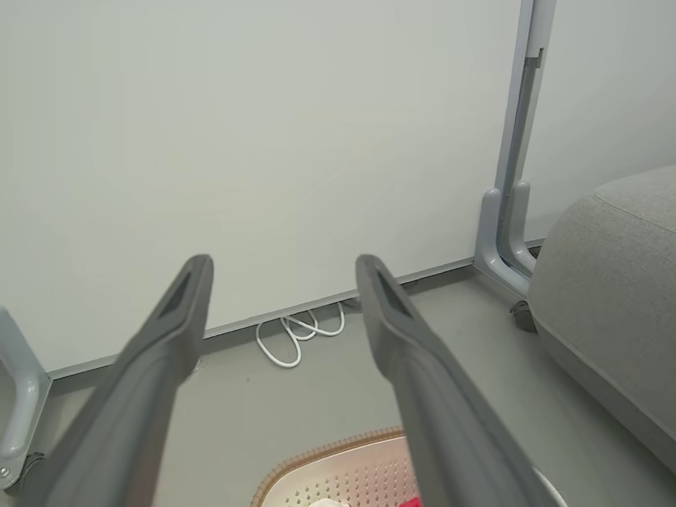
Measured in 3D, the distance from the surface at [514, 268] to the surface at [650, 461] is 42.4 cm.
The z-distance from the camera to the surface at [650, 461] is 57.1 cm.
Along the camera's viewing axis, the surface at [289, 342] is 79.5 cm out.
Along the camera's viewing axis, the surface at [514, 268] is 90.1 cm out.
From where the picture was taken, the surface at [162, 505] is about 51.1 cm away.
